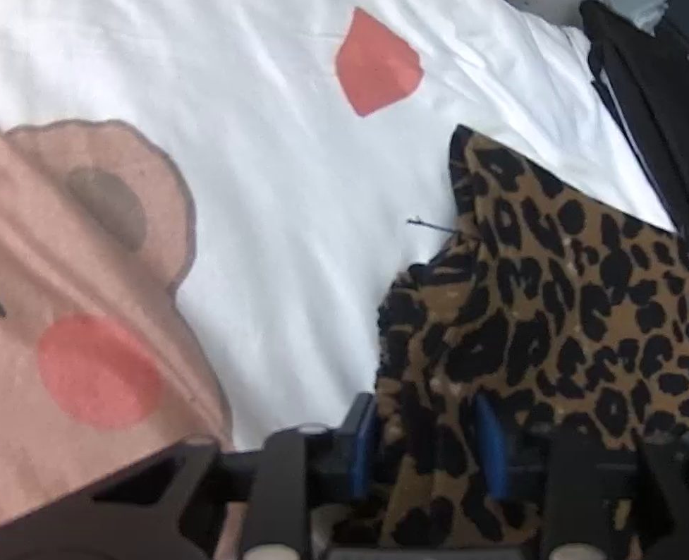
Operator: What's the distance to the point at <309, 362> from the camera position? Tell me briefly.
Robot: Estimated at 173 millimetres.
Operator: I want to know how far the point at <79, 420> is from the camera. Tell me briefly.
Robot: 132 millimetres from the camera.
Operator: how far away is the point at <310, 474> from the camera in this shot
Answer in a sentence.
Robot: It's roughly 93 millimetres from the lens.
